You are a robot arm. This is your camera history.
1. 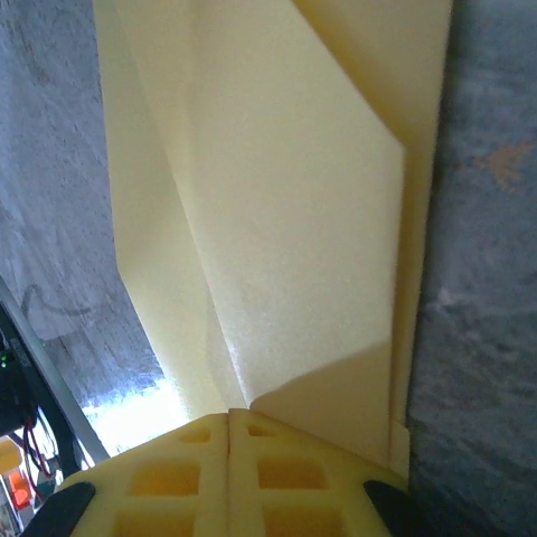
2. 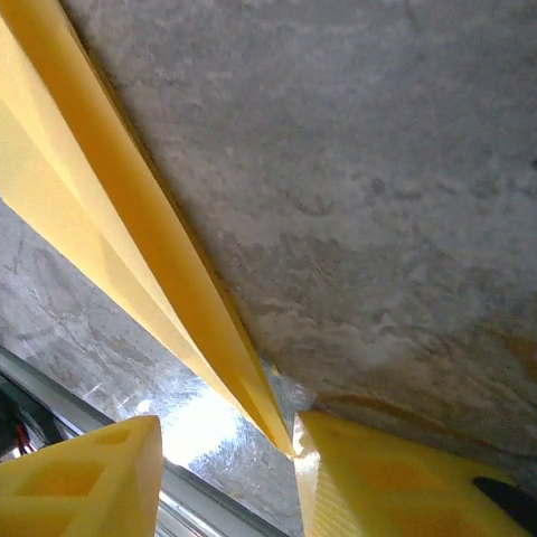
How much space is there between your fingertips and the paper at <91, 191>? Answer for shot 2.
About 6.1cm

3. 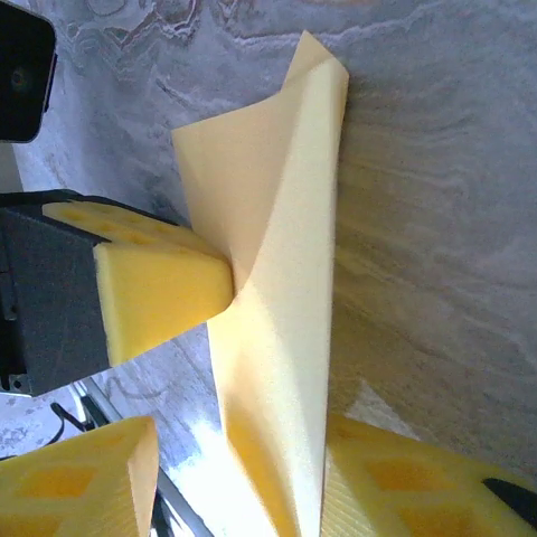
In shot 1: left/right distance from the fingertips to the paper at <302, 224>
Right 1.1cm

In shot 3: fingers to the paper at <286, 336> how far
About 3.1cm

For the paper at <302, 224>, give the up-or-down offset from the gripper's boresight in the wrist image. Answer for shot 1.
Up 5.0cm

